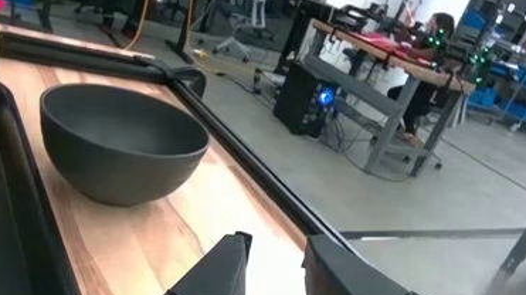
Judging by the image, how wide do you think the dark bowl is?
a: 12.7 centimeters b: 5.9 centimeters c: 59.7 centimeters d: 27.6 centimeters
a: 12.7 centimeters

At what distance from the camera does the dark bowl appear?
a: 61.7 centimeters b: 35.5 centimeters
b: 35.5 centimeters

